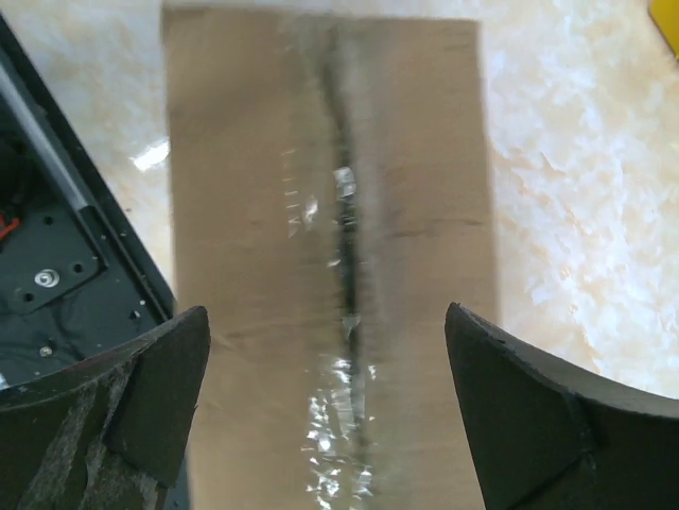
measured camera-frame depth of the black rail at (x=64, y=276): 29.9 cm
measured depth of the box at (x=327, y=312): 20.9 cm
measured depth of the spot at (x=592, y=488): 6.6 cm
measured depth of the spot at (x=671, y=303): 34.1 cm
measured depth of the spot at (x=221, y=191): 20.2 cm
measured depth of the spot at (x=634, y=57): 33.8 cm
